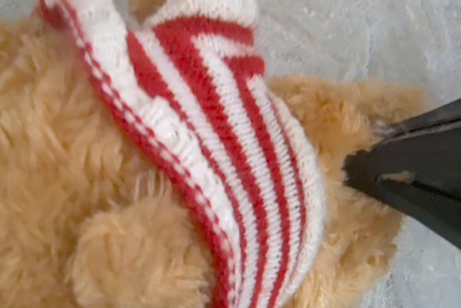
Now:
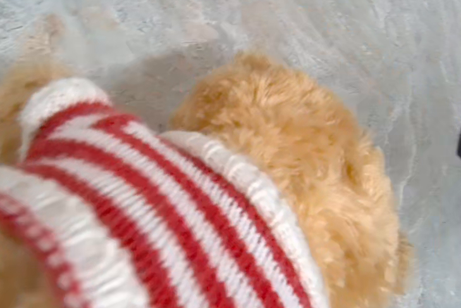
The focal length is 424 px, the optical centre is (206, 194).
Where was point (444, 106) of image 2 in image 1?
[413, 56]
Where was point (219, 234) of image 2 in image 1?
moved
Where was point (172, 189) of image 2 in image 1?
moved
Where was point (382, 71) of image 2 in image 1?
[331, 32]
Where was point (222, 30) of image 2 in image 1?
hidden
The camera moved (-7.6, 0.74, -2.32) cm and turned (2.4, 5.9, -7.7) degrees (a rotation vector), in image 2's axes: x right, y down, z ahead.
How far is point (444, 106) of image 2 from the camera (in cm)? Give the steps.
Match in image 1: (413, 56)
Lens distortion: small, but non-square pixels can throw off triangulation
Estimated depth: about 40.2 cm
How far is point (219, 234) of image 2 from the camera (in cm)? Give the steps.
Match in image 1: it moved, so can't triangulate
Estimated depth: about 10.9 cm
